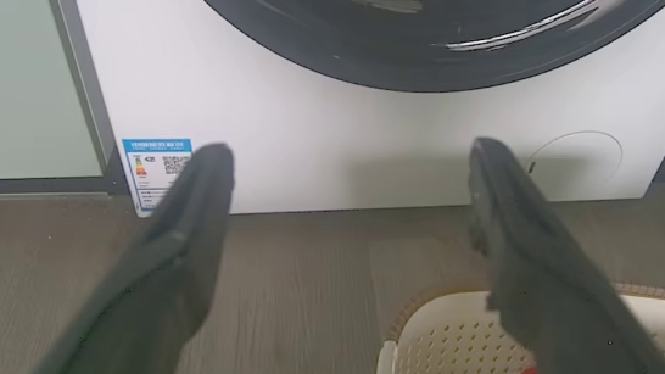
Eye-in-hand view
Pixel (x=543, y=43) sits 482 mm from the camera.
Relative to the camera, pixel (x=660, y=227) sits at a depth of 723 mm.
Pixel (x=177, y=121) is at a depth of 581 mm.
Of pixel (x=256, y=239) and pixel (x=5, y=71), nearest the camera position is pixel (x=5, y=71).
The depth at pixel (x=294, y=370) is 602 mm.
Pixel (x=398, y=288) lies at roughly 664 mm from the camera.
